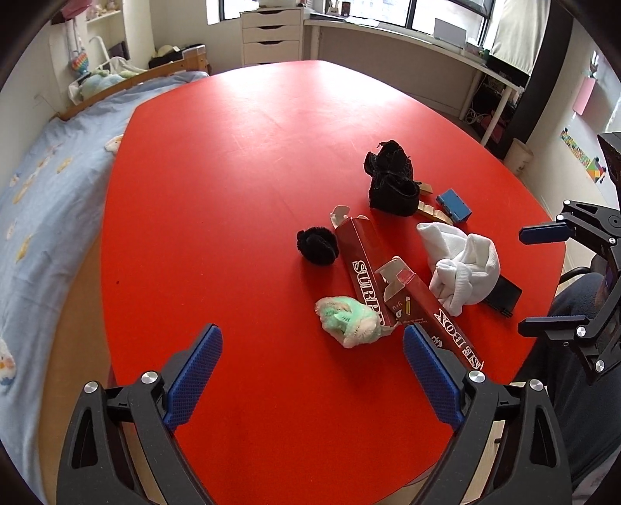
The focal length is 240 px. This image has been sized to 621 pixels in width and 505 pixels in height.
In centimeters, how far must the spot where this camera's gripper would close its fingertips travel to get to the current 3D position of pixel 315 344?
1.2

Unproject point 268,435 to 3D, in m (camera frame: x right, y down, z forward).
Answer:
(-0.025, 0.093, 0.103)

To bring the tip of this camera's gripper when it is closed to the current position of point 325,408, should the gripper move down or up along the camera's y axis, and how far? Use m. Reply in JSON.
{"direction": "down", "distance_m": 0.045}

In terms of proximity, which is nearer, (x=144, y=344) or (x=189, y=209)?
(x=144, y=344)

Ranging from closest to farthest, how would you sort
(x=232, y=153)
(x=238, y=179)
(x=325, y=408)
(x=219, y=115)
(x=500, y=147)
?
(x=325, y=408), (x=238, y=179), (x=232, y=153), (x=219, y=115), (x=500, y=147)

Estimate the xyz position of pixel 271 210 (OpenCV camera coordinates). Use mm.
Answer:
(-33, -41, 182)

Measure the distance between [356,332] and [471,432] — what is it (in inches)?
3.12

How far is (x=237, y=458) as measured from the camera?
94mm

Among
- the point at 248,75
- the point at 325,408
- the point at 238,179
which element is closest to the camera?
the point at 325,408

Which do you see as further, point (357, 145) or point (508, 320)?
point (357, 145)

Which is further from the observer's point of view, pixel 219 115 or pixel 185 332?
pixel 219 115

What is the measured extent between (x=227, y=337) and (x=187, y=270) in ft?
0.191

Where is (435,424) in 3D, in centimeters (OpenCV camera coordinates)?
(7.4, 9.7, 10.7)

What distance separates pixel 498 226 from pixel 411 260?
131mm

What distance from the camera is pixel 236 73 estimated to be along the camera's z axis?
41.1cm

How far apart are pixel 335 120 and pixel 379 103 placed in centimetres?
12.7

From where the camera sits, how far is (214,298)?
0.143 m

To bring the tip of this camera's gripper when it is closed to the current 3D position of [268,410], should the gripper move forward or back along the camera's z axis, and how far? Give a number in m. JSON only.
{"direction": "back", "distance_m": 0.020}

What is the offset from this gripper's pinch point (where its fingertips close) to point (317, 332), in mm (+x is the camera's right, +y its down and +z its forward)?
(3, 6, 6)

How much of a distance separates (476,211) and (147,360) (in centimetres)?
31.1

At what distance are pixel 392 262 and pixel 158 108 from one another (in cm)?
49.1

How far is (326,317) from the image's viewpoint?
0.427 ft

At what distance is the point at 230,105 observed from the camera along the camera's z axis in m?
0.296

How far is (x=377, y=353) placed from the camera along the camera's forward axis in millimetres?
131

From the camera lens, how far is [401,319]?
12.5cm

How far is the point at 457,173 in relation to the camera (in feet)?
0.766

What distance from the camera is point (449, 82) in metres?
1.276
